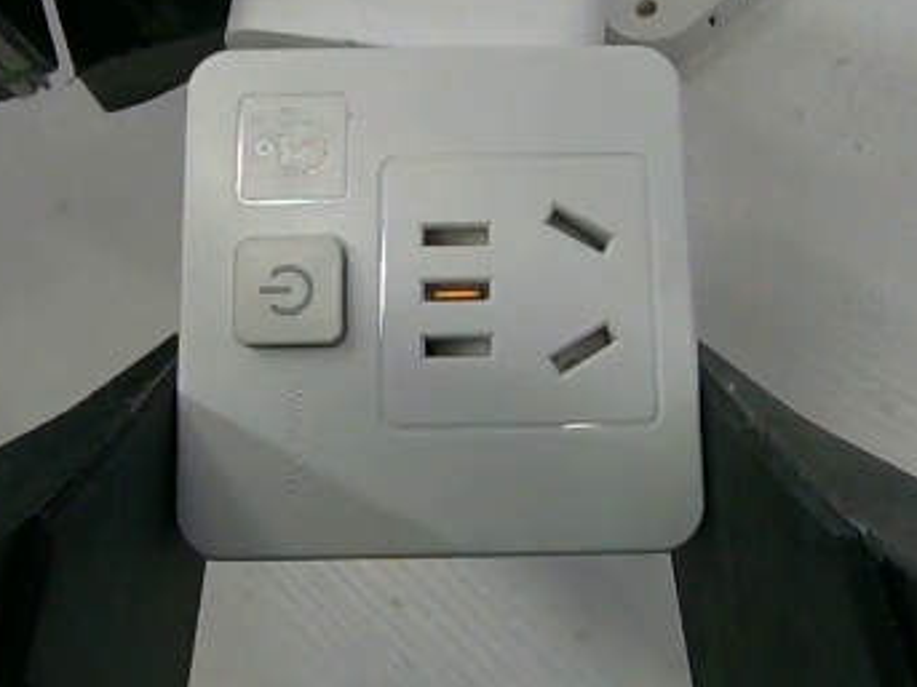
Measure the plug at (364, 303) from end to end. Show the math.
True size ≈ 5.6 cm
Edges: (183, 303), (691, 303)
Size in pixels = 691 − 183 = 508 px
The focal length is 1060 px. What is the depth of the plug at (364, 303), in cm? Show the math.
Depth = focal length × true size ÷ size in pixels = 1060 × 5.6 ÷ 508 = 11.7 cm
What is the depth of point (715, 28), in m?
0.289
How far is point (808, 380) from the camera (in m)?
0.258
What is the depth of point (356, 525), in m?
0.114
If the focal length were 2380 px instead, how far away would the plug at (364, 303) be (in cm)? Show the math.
Depth = focal length × true size ÷ size in pixels = 2380 × 5.6 ÷ 508 = 26.2 cm
